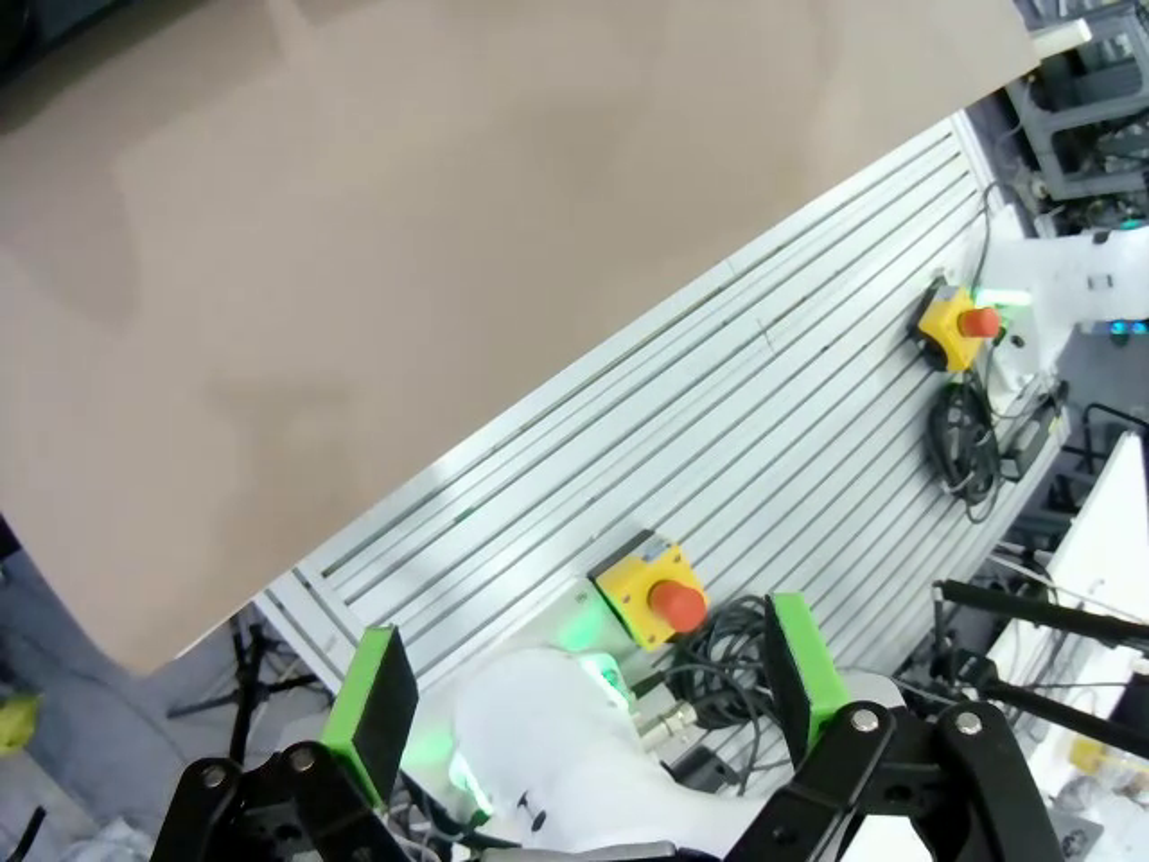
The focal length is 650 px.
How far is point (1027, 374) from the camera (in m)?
0.763
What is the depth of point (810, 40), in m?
0.469
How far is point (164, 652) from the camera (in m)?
0.332
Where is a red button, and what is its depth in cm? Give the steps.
Location: (675, 602)
Opposite edges: (657, 584), (700, 623)
Size in the image = sqrt((700 - 657)^2 + (623 - 584)^2) = 58 px
Real size: about 4.9 cm
Distance from the camera = focal length * real size / size in the image = 650 * 4.9 / 58 = 54.9 cm
